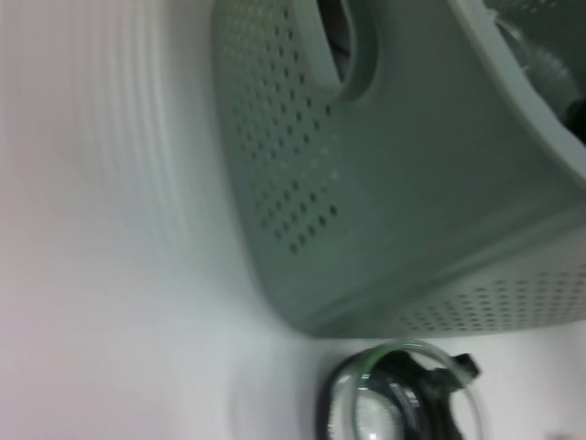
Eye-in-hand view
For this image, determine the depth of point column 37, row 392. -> Approx. 9.3 in.
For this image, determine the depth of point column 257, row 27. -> Approx. 10.2 in.
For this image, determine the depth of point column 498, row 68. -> Approx. 5.4 in.
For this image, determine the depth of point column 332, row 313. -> Approx. 10.0 in.
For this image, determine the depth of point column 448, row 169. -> Approx. 6.2 in.
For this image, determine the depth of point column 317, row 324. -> Approx. 10.8 in.
